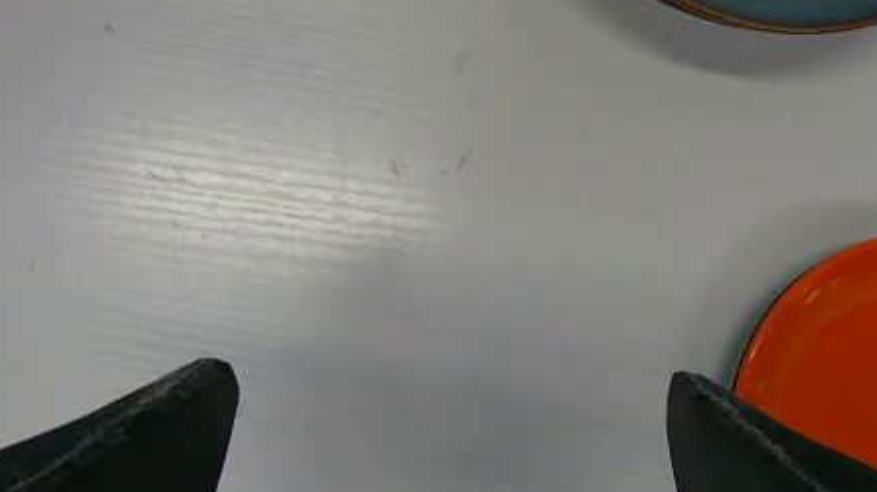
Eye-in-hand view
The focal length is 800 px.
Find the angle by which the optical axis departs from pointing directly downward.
5°

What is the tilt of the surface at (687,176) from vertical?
90°

